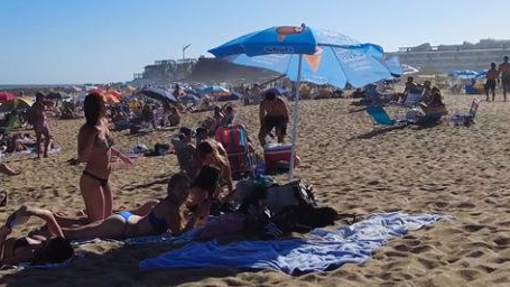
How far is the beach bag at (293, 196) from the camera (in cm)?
437.1
